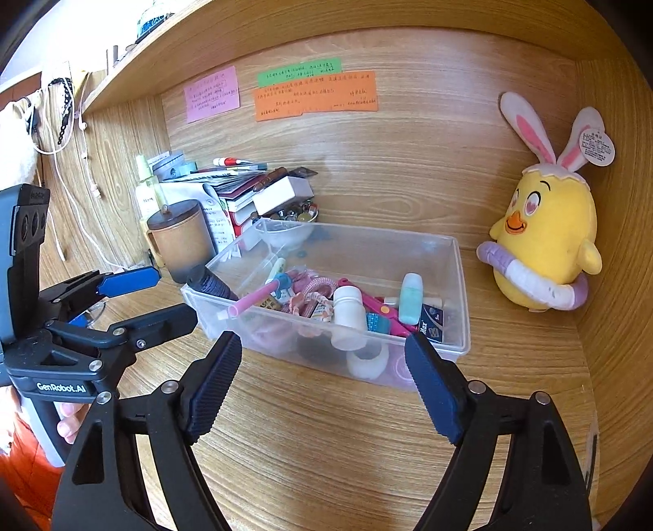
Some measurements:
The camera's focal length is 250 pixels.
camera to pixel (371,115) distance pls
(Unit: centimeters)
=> roughly 31.0 centimeters
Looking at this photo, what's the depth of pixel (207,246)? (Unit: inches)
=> roughly 14.3 inches
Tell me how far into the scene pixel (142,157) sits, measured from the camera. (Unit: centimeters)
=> roughly 30.0 centimeters
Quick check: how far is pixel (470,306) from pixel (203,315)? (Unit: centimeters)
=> roughly 30.7 centimeters
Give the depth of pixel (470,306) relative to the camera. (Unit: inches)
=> roughly 10.6 inches
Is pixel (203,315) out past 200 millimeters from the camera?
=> yep
